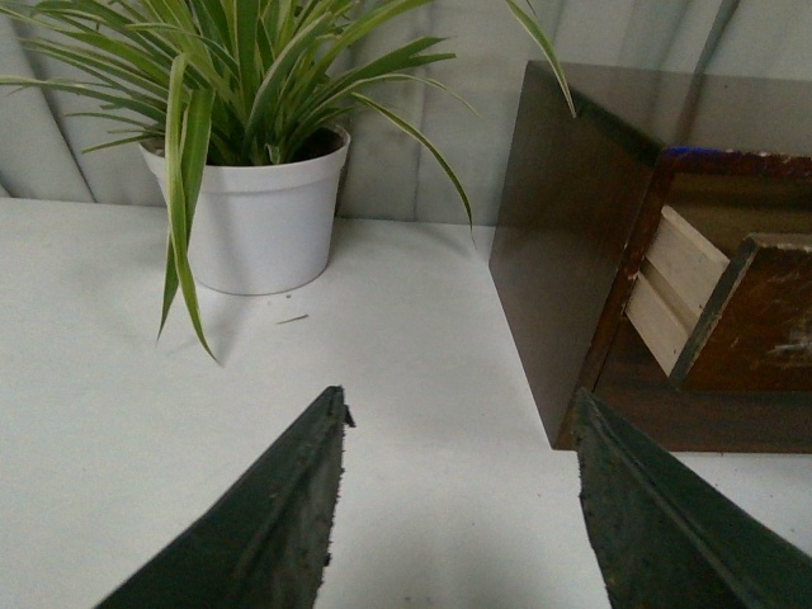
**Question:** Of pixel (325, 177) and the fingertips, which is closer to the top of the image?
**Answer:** Pixel (325, 177) is closer to the top edge than the fingertips.

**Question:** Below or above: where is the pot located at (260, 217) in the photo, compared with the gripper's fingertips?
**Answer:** The pot located at (260, 217) appears above the gripper's fingertips in the photo.

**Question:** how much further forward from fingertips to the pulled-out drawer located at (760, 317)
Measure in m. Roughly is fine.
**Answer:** Along the gripper's pointing direction, the pulled-out drawer located at (760, 317) lies ahead of the fingertips by 0.10 metres.

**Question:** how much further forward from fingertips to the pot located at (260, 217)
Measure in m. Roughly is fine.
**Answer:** Along the gripper's pointing direction, the pot located at (260, 217) lies ahead of the fingertips by 0.33 metres.

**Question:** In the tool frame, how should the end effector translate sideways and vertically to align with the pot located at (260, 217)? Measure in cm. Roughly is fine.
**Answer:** The in-plane displacement from the gripper axis to the pot located at (260, 217) amounts to 13 centimetres left and 8 centimetres down.

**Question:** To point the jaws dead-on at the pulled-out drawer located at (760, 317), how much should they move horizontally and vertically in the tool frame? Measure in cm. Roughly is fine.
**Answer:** In the tool frame, pointing the fingers straight at the pulled-out drawer located at (760, 317) calls for a shift of 14 centimetres right and 4 centimetres down.

